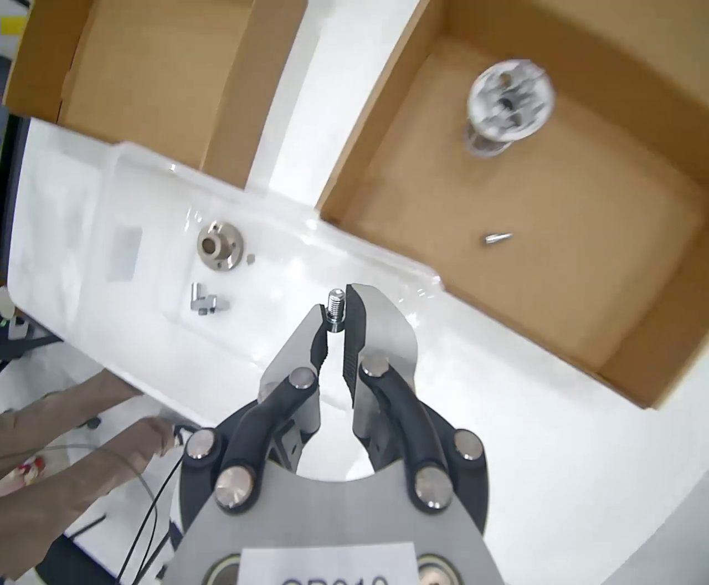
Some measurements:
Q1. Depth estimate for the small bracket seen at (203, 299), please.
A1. 319 millimeters.

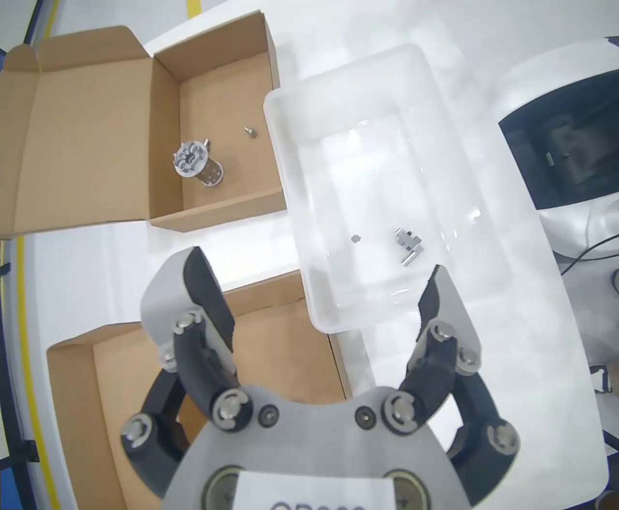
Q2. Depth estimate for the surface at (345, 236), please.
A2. 337 millimeters.

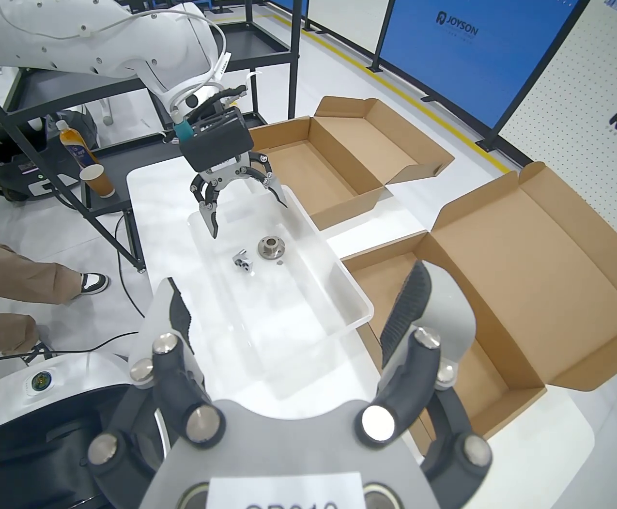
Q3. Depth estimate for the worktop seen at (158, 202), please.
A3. 509 millimeters.

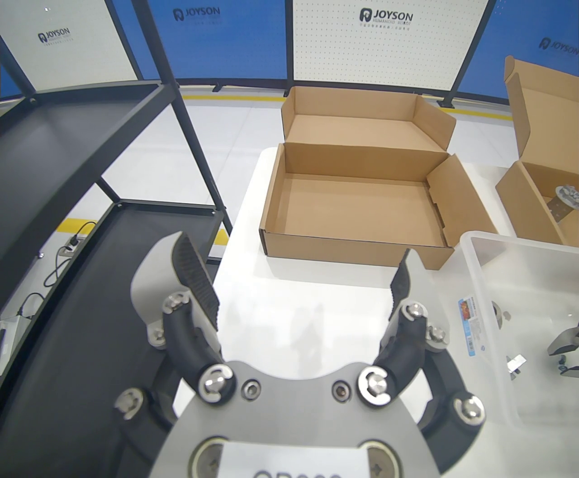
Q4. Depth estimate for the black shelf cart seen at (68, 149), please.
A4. 310 millimeters.

